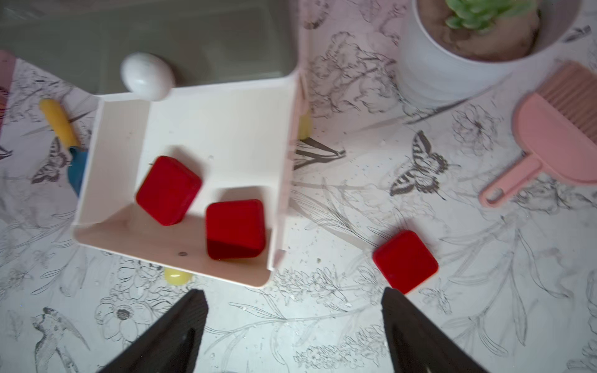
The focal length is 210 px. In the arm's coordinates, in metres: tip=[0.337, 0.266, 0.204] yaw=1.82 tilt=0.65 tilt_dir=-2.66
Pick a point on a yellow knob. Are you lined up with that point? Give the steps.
Yellow knob: pixel (177, 277)
Where the gripper would land if lowered vertically: (319, 248)
Gap right in the image ≈ -0.131 m
Gap up in the image ≈ -0.017 m
Image right, in the arm's axes = (cos(yaw), sin(yaw)) = (cos(1.82), sin(1.82)) = (-0.247, 0.969)
Image up, in the arm's axes = (-sin(yaw), cos(yaw)) = (-0.969, -0.247)
Move = gap right × image right + gap up × image up = -0.131 × (-0.247, 0.969) + (-0.017) × (-0.969, -0.247) = (0.049, -0.123) m
New position = tip + move = (0.337, 0.266) + (0.049, -0.123) = (0.386, 0.143) m
Distance to move = √(0.049² + (-0.123)²) = 0.132 m
Lined up (within 0.02 m)? 0.132 ≥ 0.02, so no
